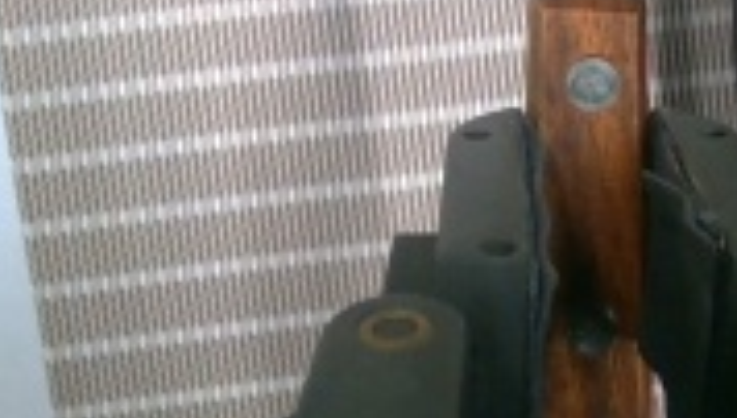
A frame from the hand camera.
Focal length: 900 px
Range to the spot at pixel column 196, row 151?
18.7 centimeters.
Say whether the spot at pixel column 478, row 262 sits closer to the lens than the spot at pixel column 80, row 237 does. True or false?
True.
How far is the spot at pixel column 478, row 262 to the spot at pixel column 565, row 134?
2.1 centimeters.
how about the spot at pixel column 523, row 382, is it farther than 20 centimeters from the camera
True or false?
False.
